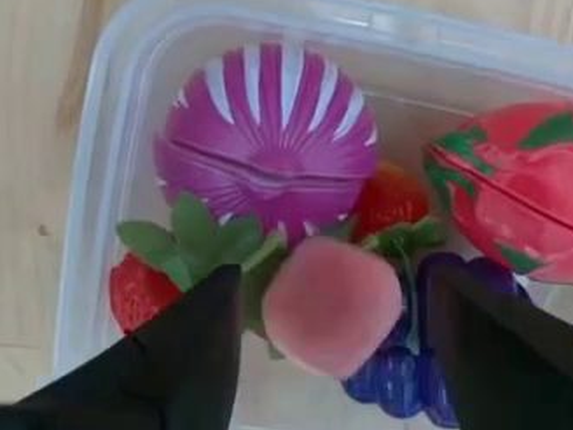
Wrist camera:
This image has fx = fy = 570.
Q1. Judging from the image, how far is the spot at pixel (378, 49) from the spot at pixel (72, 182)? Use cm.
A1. 10.0

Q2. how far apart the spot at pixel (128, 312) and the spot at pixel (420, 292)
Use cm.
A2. 7.3

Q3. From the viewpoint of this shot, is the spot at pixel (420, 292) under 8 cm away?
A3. Nope.

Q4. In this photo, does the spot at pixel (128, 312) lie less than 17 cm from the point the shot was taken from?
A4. Yep.

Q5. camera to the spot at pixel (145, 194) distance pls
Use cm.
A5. 17.2

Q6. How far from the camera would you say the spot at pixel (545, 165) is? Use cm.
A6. 13.9

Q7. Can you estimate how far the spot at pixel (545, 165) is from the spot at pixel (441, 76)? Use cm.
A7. 4.6

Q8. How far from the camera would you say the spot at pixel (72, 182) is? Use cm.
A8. 16.8

